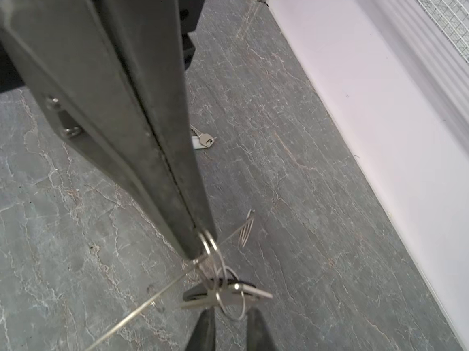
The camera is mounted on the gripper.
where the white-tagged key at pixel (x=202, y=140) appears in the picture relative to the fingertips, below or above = above
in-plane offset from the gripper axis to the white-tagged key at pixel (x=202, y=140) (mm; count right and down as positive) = (-38, 69)
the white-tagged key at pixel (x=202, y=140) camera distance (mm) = 434
